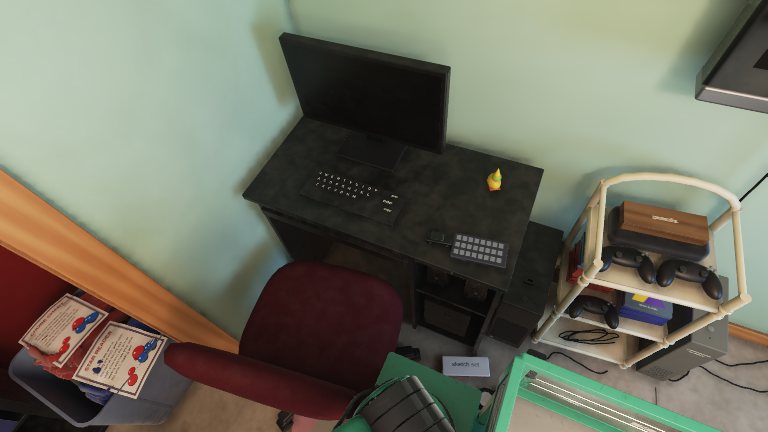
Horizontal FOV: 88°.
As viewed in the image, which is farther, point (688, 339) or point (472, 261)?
point (688, 339)

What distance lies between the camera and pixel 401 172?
1185 millimetres

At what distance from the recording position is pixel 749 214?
1.089 metres

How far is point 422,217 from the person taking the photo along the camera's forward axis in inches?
42.97

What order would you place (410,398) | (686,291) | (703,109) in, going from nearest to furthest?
(410,398) → (703,109) → (686,291)

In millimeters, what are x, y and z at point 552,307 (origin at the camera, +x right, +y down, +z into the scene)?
(681, 370, 1600)

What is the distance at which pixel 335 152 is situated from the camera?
125.0 cm

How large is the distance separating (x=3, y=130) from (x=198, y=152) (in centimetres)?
41.5

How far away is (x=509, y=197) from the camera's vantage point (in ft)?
3.624

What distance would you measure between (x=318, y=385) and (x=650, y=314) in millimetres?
1028

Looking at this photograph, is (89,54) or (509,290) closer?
(89,54)

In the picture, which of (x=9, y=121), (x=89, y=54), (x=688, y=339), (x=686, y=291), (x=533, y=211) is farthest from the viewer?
(x=533, y=211)

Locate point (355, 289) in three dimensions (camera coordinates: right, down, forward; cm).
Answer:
(-8.9, 22.9, 123.3)

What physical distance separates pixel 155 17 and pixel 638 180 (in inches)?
51.05

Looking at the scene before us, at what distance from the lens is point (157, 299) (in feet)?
3.403

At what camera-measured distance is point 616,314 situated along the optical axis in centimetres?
123.8

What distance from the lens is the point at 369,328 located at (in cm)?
116.2

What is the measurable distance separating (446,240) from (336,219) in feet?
1.022

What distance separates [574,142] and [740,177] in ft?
1.317

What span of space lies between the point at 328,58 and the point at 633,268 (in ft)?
3.219

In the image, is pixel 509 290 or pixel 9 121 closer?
pixel 9 121

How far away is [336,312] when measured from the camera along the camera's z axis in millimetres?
1196

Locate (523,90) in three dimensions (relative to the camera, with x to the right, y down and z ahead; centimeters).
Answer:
(38.0, -34.2, 107.8)
